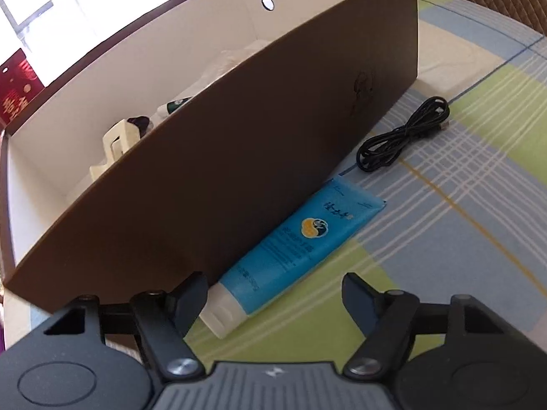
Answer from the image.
Q1. Is the blue tube more than 2 inches in width?
A1. No.

Q2. Between the brown box and the blue tube, which is further from where the shot was taken?
A2. The blue tube.

